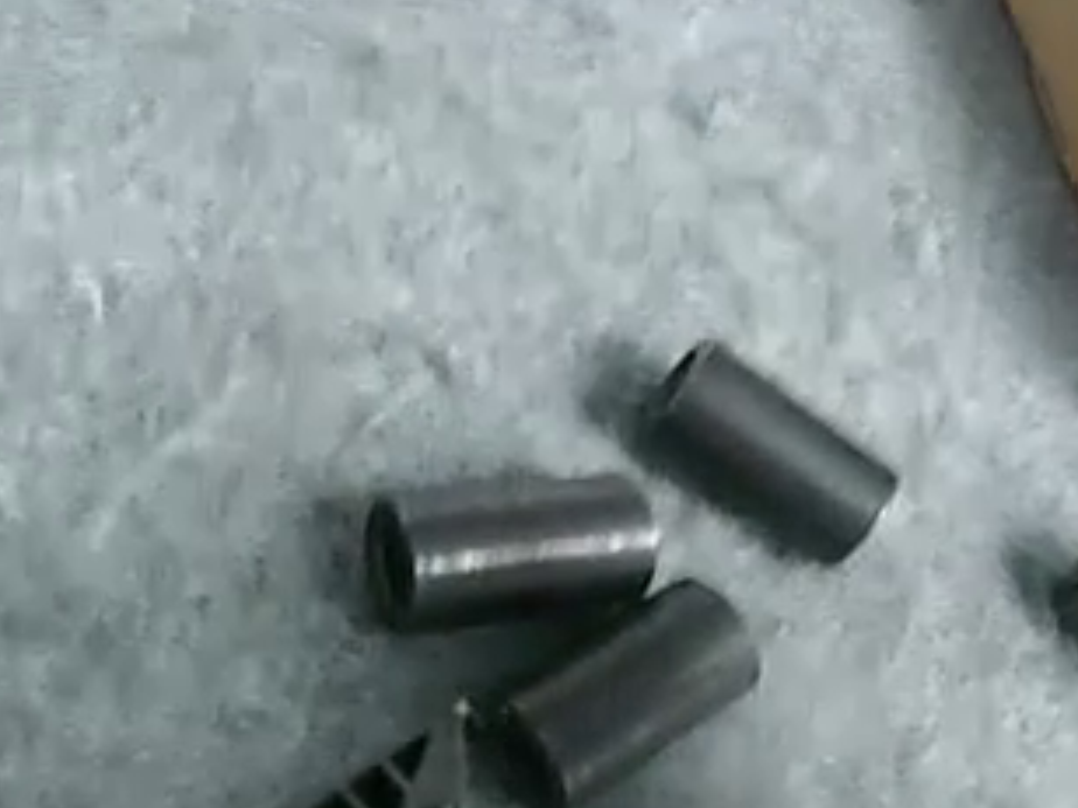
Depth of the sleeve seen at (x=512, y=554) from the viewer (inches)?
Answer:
approximately 7.7 in
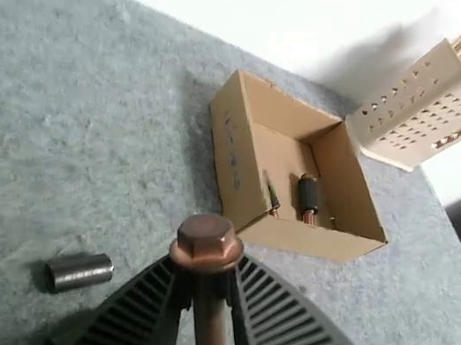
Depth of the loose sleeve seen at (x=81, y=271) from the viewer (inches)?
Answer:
approximately 8.7 in
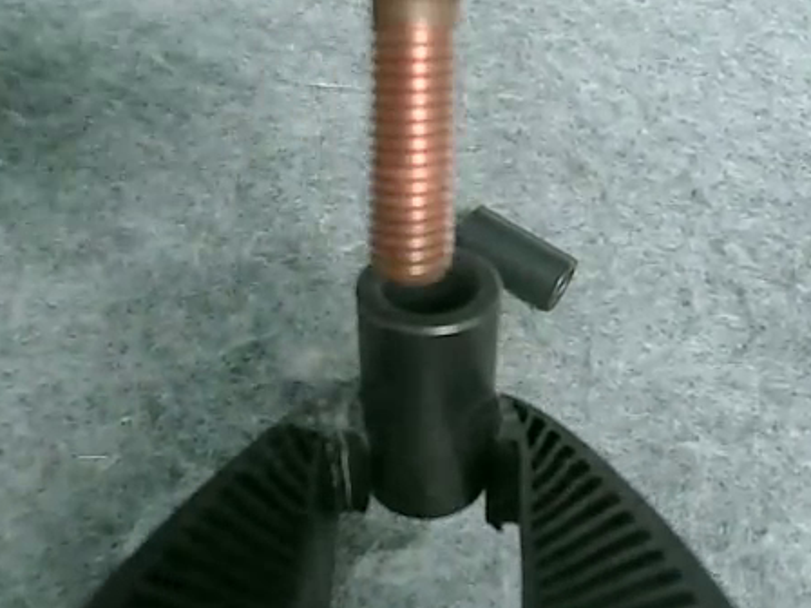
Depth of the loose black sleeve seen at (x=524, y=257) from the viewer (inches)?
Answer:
approximately 9.3 in
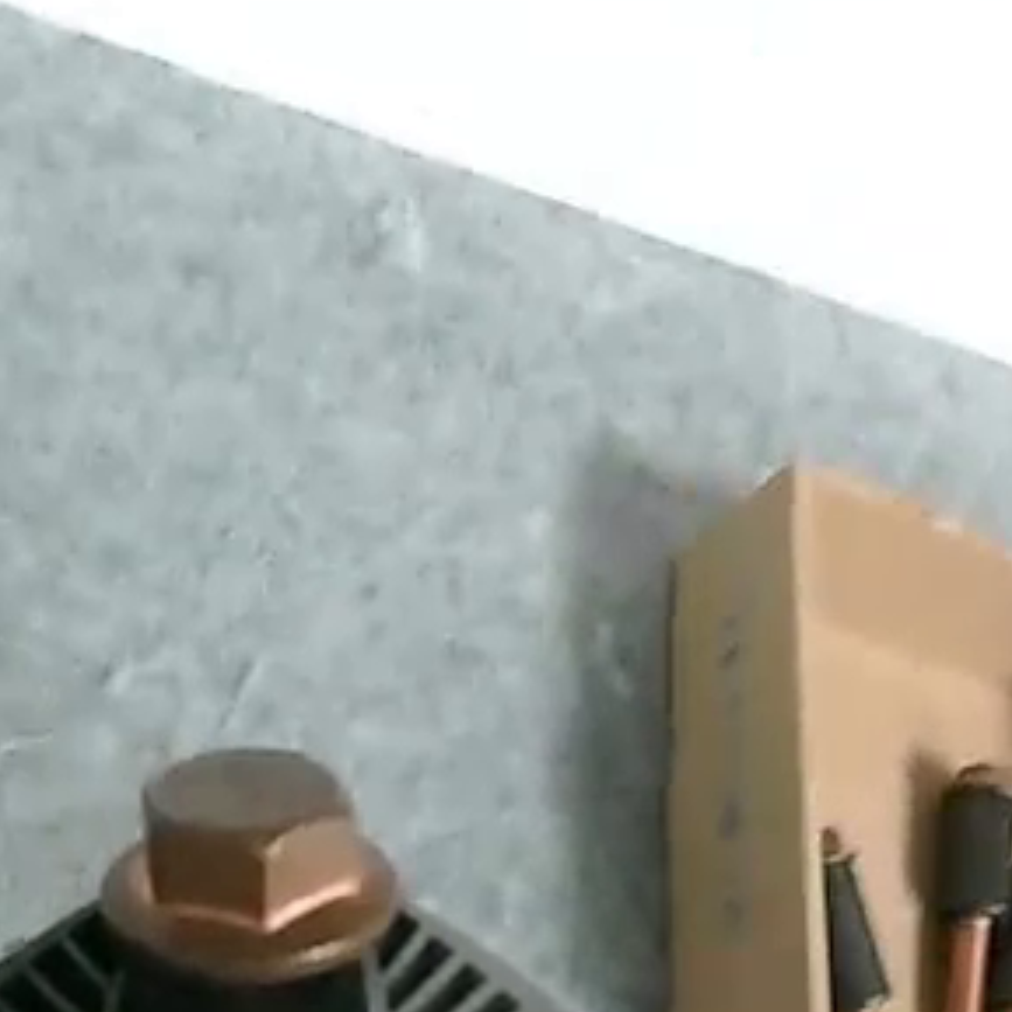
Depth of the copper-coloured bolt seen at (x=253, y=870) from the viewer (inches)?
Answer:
approximately 4.5 in
